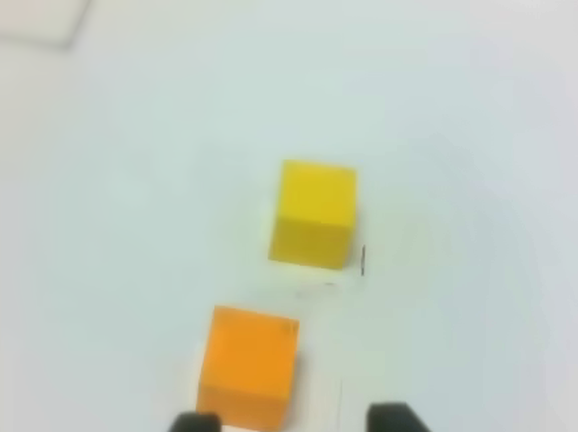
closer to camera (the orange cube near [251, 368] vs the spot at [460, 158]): The orange cube near [251, 368].
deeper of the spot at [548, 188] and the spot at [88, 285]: The spot at [548, 188].
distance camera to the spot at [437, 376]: 0.407 m.
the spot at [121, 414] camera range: 0.367 m.
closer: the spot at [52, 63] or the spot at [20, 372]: The spot at [20, 372].
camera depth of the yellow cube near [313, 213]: 0.411 m.
